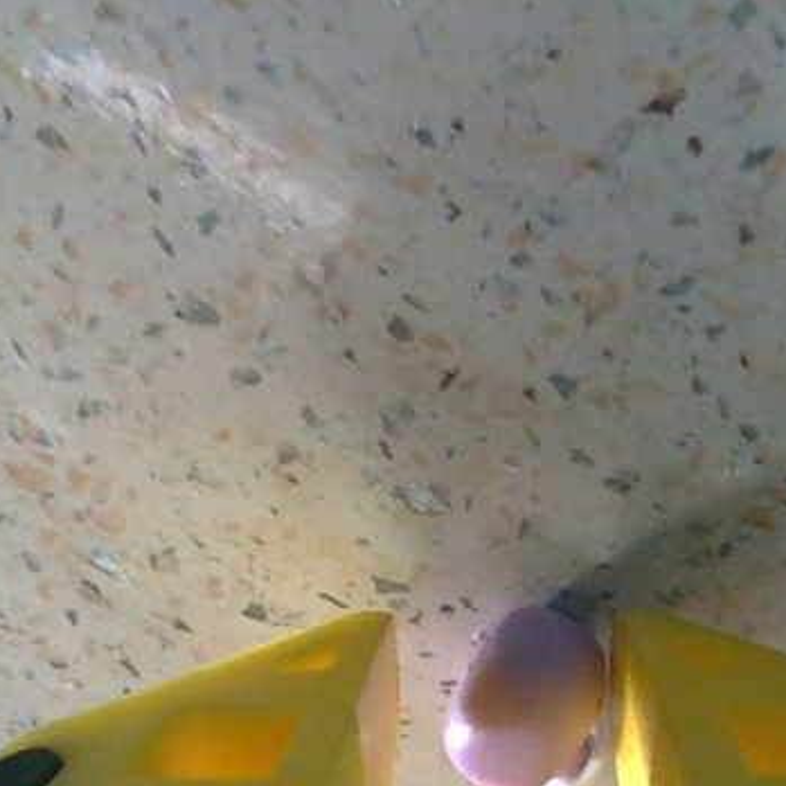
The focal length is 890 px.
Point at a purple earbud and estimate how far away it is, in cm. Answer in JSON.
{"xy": [528, 699], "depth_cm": 9.0}
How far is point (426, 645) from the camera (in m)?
0.10
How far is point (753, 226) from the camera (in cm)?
7.5
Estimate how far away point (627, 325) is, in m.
0.08
